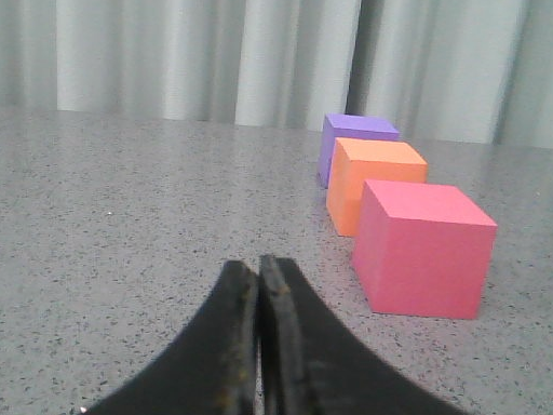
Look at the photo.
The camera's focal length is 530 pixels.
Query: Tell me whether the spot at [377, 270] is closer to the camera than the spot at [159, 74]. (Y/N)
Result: Y.
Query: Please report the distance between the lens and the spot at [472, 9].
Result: ~0.692 m.
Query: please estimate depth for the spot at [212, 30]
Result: ~0.691 m.
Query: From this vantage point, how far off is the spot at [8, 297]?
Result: ~0.287 m.
